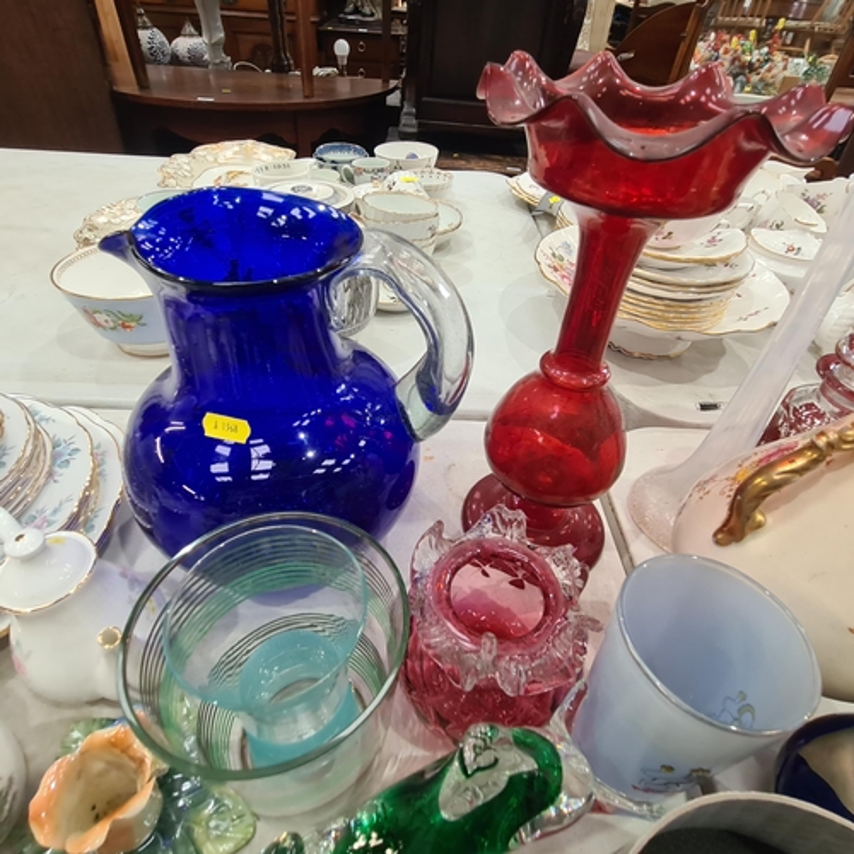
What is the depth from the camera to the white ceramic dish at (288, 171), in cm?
78.3
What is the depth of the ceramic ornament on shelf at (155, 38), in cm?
226.0
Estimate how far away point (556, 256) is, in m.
0.593
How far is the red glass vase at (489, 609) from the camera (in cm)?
29.5
